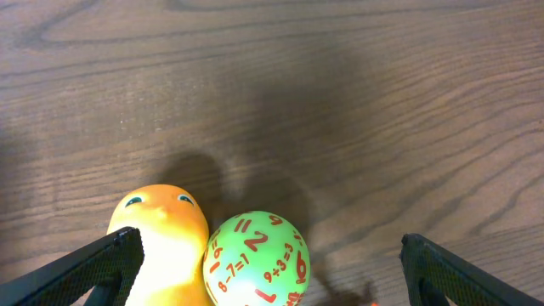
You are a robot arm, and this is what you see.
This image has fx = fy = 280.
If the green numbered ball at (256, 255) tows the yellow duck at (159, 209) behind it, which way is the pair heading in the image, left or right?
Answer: right
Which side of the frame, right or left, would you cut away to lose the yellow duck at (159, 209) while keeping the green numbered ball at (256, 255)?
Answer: left
